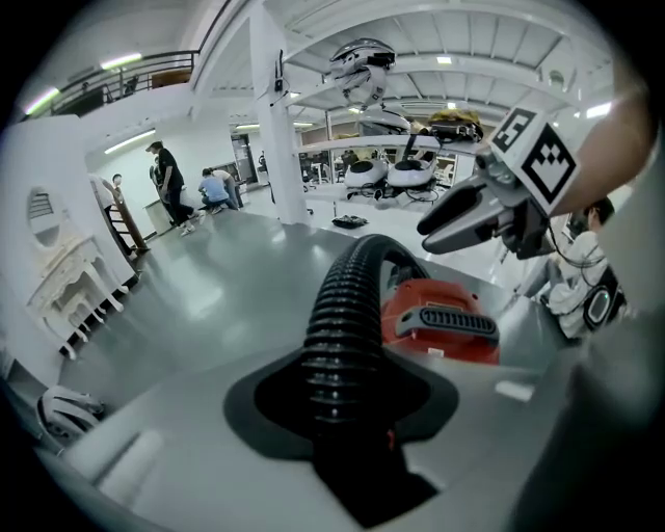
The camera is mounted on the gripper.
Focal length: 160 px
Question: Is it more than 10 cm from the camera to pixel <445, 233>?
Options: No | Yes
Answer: Yes

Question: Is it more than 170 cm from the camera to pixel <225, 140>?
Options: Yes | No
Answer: Yes

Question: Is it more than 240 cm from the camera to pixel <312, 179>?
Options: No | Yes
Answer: Yes

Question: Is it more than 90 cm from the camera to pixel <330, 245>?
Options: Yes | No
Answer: Yes

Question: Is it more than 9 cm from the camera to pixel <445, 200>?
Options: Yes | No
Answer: Yes

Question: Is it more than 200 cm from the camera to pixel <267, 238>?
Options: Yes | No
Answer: No

